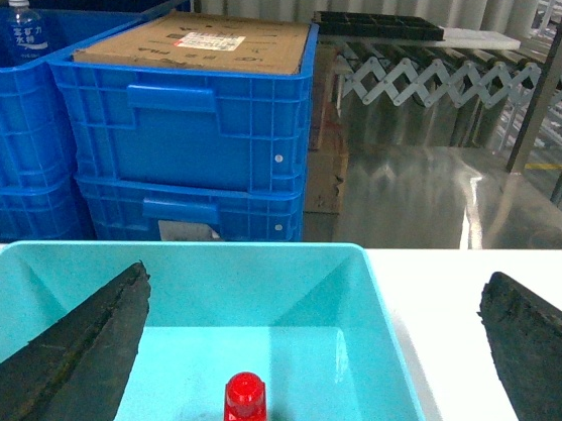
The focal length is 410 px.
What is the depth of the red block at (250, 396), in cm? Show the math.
True size ≈ 2.9 cm
Edge pixels: (225, 396), (265, 396)
Size in pixels = 265 - 225 = 40 px
Depth = focal length · true size / size in pixels = 410 · 2.9 / 40 = 29.7 cm
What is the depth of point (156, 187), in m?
0.541
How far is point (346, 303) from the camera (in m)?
0.383
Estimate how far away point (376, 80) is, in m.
1.385
